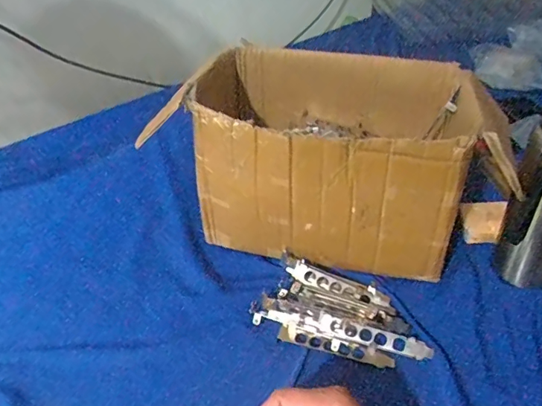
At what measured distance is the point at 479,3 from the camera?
1.142m

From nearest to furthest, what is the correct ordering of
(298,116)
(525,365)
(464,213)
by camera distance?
(525,365)
(464,213)
(298,116)

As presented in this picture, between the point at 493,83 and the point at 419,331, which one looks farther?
the point at 493,83

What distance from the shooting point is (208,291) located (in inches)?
22.40

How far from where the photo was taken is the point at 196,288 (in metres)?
0.572

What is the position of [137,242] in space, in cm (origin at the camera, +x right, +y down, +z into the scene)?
(-17.0, 5.0, 63.6)

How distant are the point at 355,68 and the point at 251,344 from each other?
362mm

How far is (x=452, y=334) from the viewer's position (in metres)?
0.501

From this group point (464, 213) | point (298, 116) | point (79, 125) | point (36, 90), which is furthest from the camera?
point (36, 90)

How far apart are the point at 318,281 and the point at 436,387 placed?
16.3cm

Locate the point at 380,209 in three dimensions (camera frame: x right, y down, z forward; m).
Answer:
(0.115, 0.007, 0.506)

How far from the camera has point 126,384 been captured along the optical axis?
1.586 ft

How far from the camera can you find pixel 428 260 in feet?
1.758

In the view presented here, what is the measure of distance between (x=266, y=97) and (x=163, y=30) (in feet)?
2.116

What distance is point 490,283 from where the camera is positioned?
0.548 m

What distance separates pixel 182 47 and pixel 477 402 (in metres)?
1.065

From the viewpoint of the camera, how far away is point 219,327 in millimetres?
527

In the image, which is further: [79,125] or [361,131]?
[79,125]

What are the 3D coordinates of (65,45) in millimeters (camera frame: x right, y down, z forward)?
(-453, -349, 1110)

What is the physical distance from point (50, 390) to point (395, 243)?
14.86 inches

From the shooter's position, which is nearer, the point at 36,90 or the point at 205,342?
the point at 205,342

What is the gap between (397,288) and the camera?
0.552 meters

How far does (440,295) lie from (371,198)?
148 millimetres
